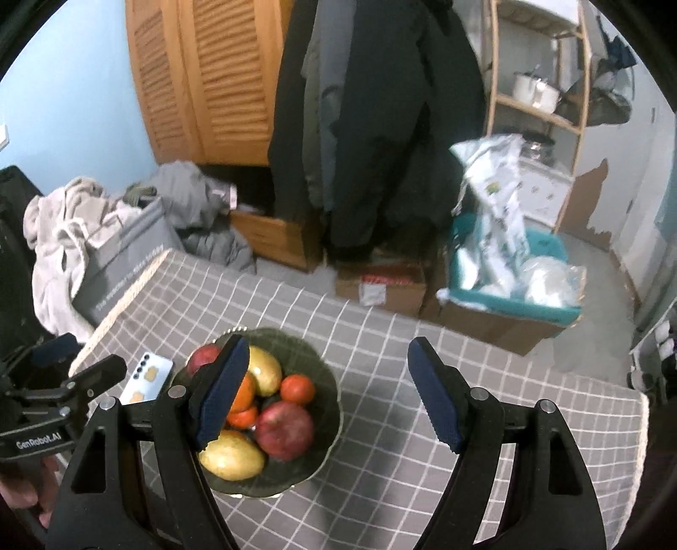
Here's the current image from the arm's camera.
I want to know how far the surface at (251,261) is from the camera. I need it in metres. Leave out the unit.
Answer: 1.018
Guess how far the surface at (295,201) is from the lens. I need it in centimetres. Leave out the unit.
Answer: 64.9
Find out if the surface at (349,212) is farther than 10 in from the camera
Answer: Yep.
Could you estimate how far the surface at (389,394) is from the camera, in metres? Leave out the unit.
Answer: 0.311
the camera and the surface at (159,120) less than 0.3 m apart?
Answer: Nope.
